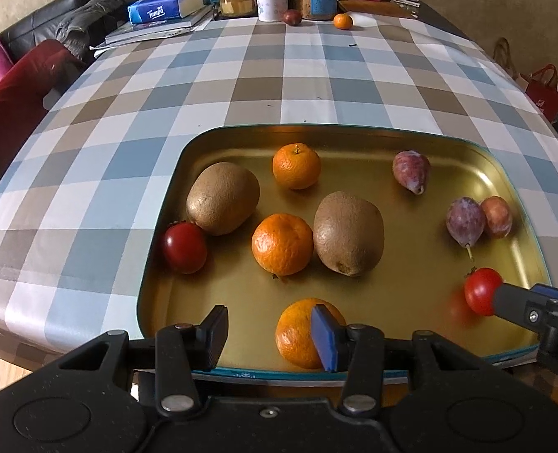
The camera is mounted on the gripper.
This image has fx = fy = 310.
Q: Say whether the tissue pack near (161, 7) sits closer to the lens than the gold tray near (240, 284) does. Return a boolean.
A: False
Q: distance the dark fruit near (292, 17) and the loose mandarin near (343, 20)
Use cm.
A: 10.0
Q: What's the range from the camera to the loose mandarin near (343, 20) (cm)?
A: 49.8
Q: Does the gap between the lens and the dark fruit near (292, 17) exceed 22 cm? Return a boolean.
A: True
